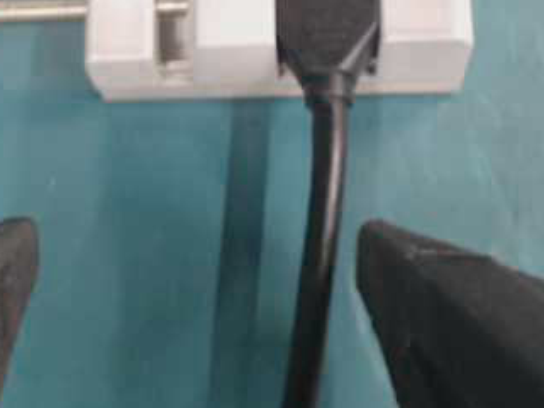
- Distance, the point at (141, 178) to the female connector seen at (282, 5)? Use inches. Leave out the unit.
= 1.9
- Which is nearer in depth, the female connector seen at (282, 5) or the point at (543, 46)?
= female connector seen at (282, 5)
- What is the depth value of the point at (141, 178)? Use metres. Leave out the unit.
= 0.205
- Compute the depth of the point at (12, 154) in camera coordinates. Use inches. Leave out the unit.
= 8.1
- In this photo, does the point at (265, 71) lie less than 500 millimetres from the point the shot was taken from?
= yep
